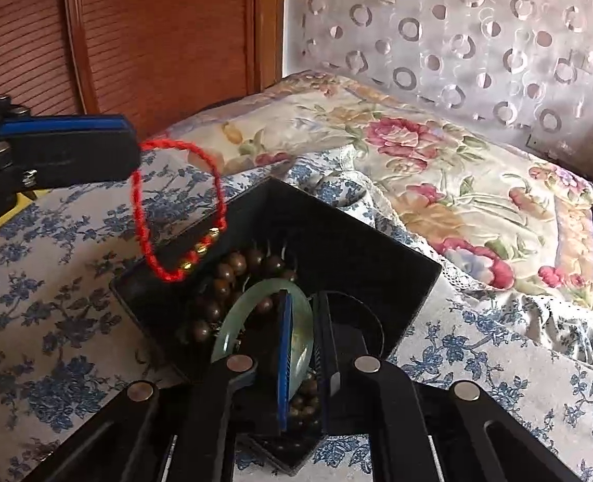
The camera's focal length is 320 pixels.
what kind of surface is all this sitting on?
It's on what looks like a bed with floral covers.
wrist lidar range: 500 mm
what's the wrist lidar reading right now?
The wrist lidar reads 500 mm.
Let me check the distance from the black open box @ (356, 256) to the floral quilt @ (408, 162). Use inches.
31 inches
Is the spot @ (147, 1) nearer than 70 inches to the camera or not?
yes
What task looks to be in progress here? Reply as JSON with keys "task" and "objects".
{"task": "moving jewelry into or out of a box", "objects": ["red cord bracelet", "green bangle", "brown beads", "black box"]}
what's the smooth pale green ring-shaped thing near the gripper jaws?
a bangle, looks like jade
